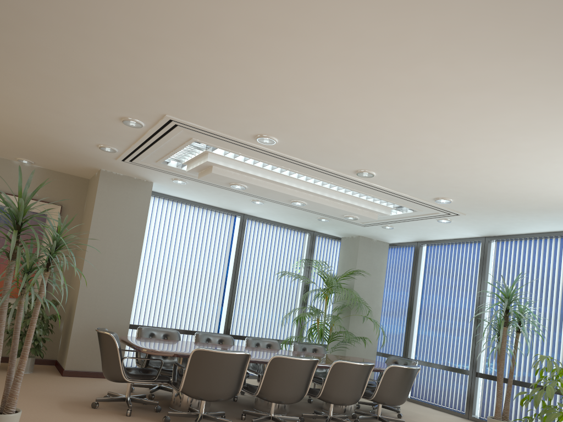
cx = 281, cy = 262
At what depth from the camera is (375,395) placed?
244 inches

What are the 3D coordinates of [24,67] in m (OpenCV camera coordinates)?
(-2.15, -1.63, 4.05)

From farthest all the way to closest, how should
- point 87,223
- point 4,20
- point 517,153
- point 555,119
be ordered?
point 87,223 > point 517,153 > point 555,119 > point 4,20

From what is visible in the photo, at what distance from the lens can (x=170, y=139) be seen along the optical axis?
5.41m

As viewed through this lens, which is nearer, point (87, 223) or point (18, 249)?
point (18, 249)

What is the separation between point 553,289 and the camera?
7.23 metres

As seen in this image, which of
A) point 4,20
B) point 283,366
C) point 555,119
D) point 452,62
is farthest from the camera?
point 283,366

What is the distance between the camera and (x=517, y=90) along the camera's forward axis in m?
3.34

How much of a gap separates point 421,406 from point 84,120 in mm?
7010

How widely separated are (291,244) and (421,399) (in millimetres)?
3854

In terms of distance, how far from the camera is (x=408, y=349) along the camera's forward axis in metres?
9.24

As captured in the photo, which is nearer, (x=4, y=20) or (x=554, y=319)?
(x=4, y=20)

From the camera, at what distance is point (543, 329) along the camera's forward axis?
725cm

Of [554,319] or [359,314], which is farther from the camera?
[359,314]

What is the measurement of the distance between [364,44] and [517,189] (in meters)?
3.28

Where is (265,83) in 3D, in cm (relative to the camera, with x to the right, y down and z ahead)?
(-13, -139, 375)

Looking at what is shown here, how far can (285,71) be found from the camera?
3.52m

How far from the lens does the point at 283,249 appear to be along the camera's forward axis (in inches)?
381

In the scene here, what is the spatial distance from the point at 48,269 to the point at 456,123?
131 inches

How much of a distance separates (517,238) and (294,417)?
467cm

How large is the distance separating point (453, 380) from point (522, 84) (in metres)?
6.27

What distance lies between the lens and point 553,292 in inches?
284

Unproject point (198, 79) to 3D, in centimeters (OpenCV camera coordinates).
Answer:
(-65, -145, 384)
